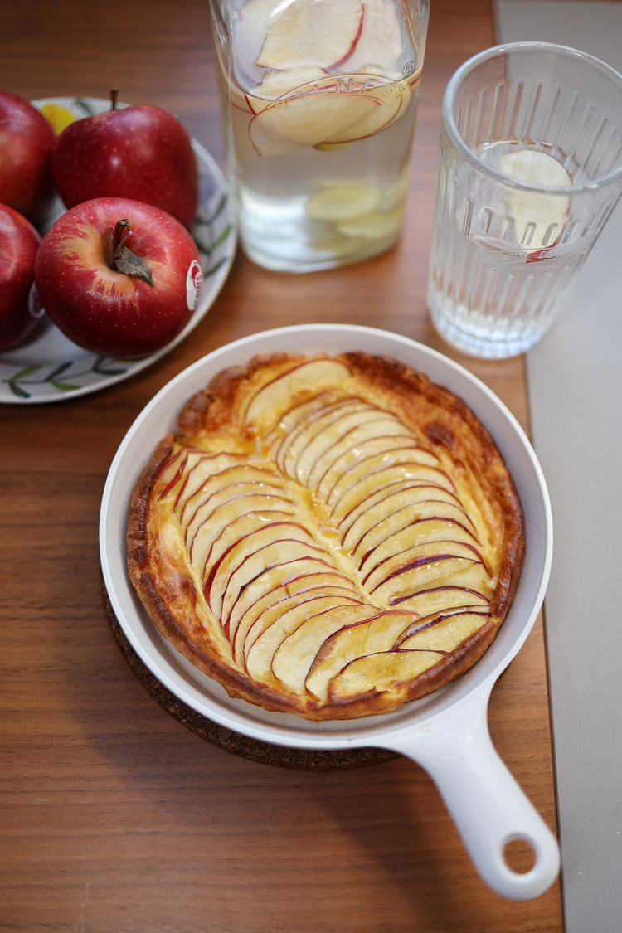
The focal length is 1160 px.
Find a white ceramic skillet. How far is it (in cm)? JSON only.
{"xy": [421, 721], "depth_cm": 46.8}
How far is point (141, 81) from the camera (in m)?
0.702
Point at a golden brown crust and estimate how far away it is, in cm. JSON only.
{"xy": [327, 535], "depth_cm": 54.1}
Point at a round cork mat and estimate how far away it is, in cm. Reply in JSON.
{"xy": [231, 736], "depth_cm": 50.8}
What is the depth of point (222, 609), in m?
0.516
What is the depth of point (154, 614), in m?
0.509
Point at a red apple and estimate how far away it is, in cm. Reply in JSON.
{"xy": [119, 276], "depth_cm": 55.5}
